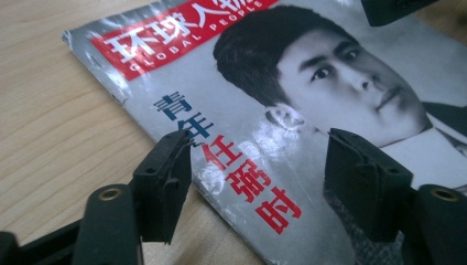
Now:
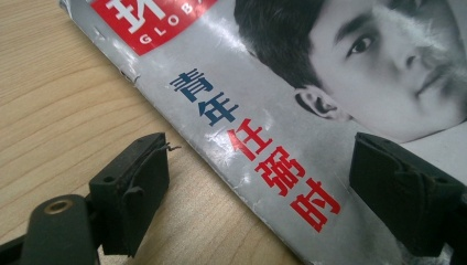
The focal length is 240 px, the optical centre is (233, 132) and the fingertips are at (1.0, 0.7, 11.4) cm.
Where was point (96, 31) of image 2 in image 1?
[92, 60]
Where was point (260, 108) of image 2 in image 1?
[232, 126]
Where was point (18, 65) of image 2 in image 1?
[29, 94]
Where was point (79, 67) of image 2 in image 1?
[80, 93]
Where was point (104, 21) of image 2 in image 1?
[100, 53]
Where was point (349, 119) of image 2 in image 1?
[315, 132]
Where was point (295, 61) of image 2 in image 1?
[266, 84]
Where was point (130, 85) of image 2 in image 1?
[119, 107]
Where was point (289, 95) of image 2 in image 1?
[259, 113]
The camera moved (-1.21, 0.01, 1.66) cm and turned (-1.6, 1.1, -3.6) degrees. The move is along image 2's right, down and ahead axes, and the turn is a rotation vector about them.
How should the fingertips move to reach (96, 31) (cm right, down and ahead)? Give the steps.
Match in image 1: (92, 60)
Lens distortion: small
Without the rotation = (92, 60) rotated by (1.6, -1.1, 3.6) degrees = (90, 43)
Disparity in y = 43 - 31 = 12 px
Pixels from centre = 43 - 132 = -89 px
Depth = (focal length * move down - pixels from centre * move ahead) / disparity = (240 * 0.01 - (-89) * 1.66) / 12 = (2.4 - (-147.74)) / 12 = 150.14 / 12 = 12.5 cm
Right of the camera = (x - centre x) * depth / focal length = (96 - 233) * 12.5 / 240 = -7.1 cm
Down from the camera = (y - centre y) * depth / focal length = (31 - 132) * 12.5 / 240 = -5.3 cm
From the fingertips = (right, down, depth) - fingertips = (-7.1, -5.3, 12.5) - (1.0, 0.7, 11.4) = (-8.1, -6.0, 1.1) cm
Between the fingers? no
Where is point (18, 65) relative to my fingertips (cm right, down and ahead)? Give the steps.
Match in image 1: (29, 94)
Lens distortion: small
Without the rotation = (29, 94) rotated by (1.6, -1.1, 3.6) degrees = (23, 73)
Disparity in y = 73 - 65 = 8 px, too small to triangulate
Depth by eye: about 12.4 cm
Right of the camera: about -11.3 cm
Down from the camera: about -3.5 cm
From the fingertips = (right, down, depth) - fingertips = (-11.3, -3.5, 12.4) - (1.0, 0.7, 11.4) = (-12.3, -4.2, 1.0) cm
Between the fingers? no
